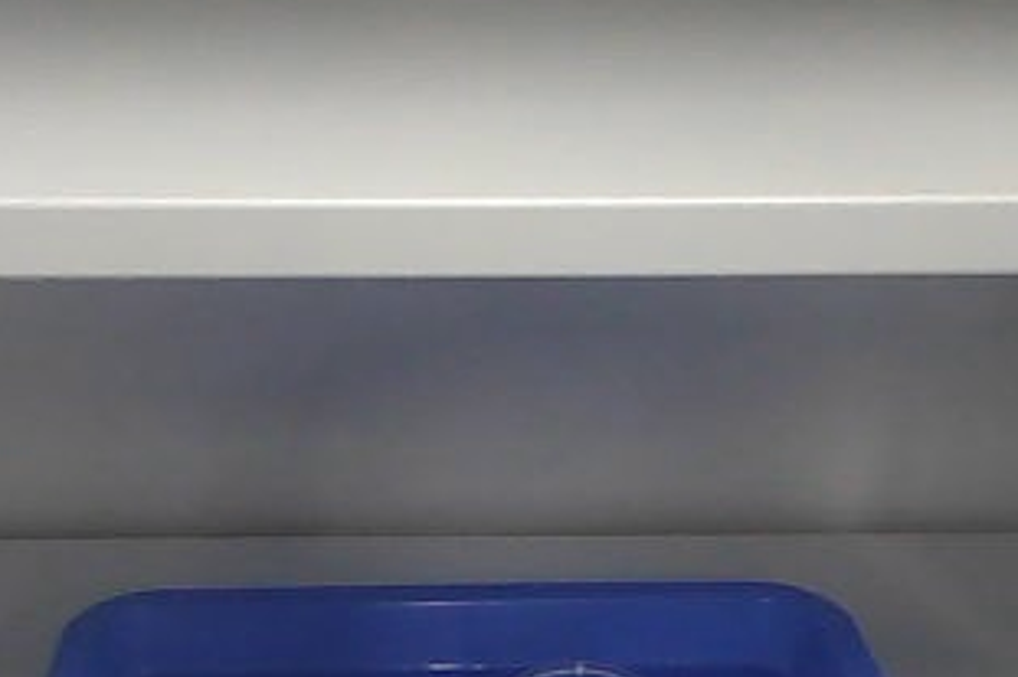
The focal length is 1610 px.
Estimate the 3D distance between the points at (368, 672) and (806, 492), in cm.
25.9
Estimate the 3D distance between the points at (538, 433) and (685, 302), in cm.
9.7
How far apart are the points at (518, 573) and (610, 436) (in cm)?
8.6
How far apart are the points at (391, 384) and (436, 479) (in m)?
0.057
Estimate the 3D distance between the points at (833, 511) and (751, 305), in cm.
12.0
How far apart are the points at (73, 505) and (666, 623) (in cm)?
31.1
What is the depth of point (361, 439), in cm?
80.4
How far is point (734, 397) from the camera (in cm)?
79.2
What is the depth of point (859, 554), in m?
0.790
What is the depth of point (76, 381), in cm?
77.9
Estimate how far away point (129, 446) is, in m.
0.799
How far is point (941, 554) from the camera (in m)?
0.791
